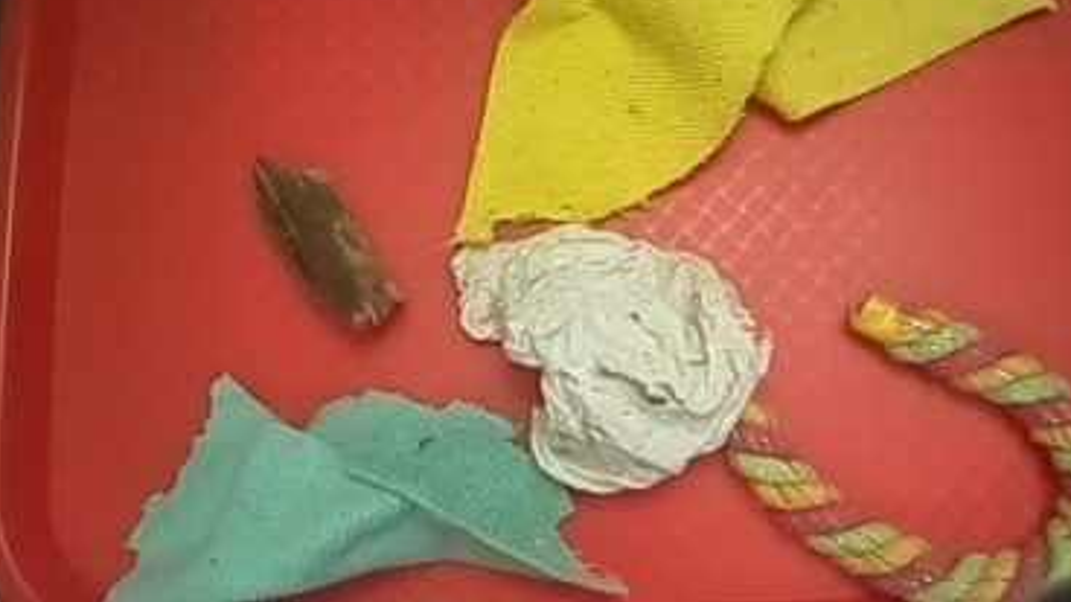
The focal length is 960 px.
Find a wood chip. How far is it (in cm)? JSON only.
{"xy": [327, 239], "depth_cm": 28.2}
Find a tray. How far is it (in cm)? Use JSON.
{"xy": [149, 65], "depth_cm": 30.1}
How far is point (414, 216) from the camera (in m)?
0.30
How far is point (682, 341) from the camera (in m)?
0.26
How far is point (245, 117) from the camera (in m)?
0.30
